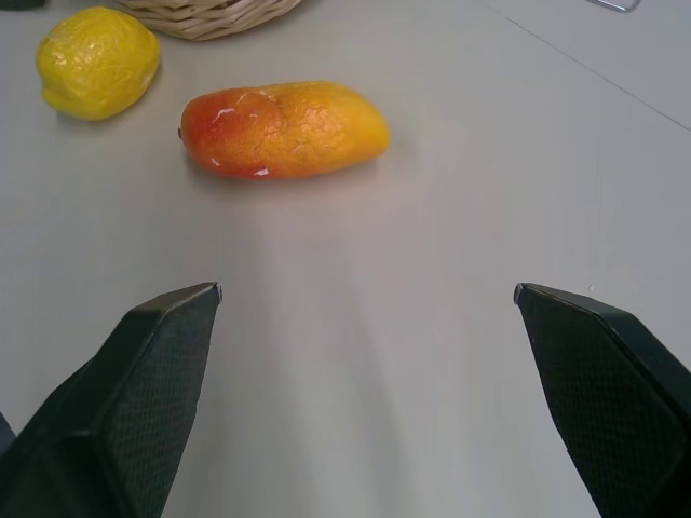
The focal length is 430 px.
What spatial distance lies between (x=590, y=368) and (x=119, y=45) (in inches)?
11.15

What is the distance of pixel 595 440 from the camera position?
0.071 m

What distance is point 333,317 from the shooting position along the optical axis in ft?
0.720

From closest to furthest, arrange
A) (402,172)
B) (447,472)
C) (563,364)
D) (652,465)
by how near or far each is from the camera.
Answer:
(652,465), (563,364), (447,472), (402,172)

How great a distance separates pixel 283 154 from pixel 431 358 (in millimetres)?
127

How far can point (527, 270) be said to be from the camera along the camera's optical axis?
229 millimetres

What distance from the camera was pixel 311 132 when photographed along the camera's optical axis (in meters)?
0.218

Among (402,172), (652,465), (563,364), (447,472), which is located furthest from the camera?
(402,172)

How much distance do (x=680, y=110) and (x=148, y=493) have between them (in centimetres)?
36.6

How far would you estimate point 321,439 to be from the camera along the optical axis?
194 millimetres

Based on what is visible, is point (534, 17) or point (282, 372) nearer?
point (282, 372)

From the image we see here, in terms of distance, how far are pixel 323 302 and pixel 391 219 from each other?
0.063 meters

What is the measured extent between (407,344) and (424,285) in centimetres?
3.4

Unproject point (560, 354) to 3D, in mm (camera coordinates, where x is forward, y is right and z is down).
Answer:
(82, 43, 19)

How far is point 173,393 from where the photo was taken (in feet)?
0.240

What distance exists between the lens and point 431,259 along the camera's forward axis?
234mm

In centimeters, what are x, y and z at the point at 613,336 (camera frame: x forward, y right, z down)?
(6.8, 4.4, 1.2)

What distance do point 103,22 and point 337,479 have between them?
0.908 ft

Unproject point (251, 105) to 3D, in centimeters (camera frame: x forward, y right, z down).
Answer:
(21.5, -4.5, -7.8)

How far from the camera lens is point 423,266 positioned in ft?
0.764

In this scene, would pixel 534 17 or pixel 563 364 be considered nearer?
pixel 563 364

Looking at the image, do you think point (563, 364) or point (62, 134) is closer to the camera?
point (563, 364)

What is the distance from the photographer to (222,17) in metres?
0.279
